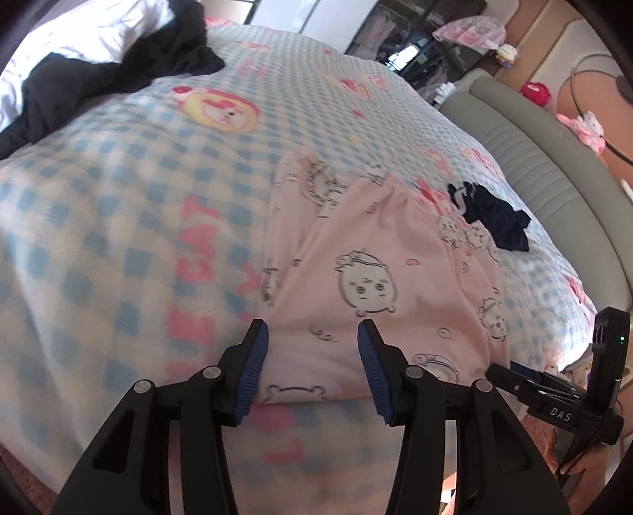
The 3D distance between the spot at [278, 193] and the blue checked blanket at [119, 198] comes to 4 inches.
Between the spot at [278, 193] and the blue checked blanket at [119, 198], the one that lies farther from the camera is the spot at [278, 193].
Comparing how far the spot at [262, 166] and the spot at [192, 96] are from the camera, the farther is the spot at [192, 96].
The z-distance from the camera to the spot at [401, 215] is 7 inches.
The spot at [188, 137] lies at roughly 7 inches from the camera.
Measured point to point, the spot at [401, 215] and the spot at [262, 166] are 5 inches apart.
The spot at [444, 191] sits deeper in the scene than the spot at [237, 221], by 10 inches.
